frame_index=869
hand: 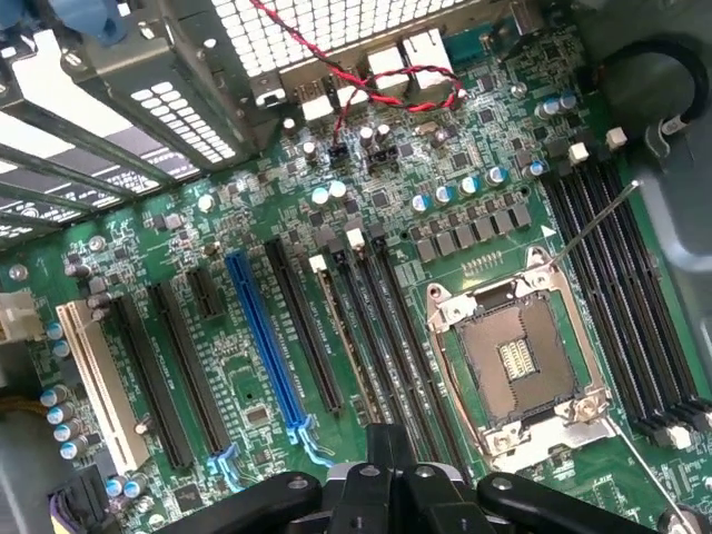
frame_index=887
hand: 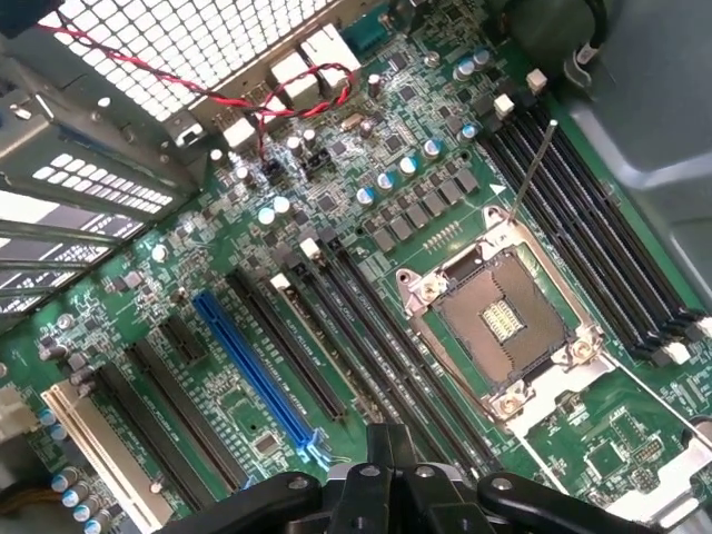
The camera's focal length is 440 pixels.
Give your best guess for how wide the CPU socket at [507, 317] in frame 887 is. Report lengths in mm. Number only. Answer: 78
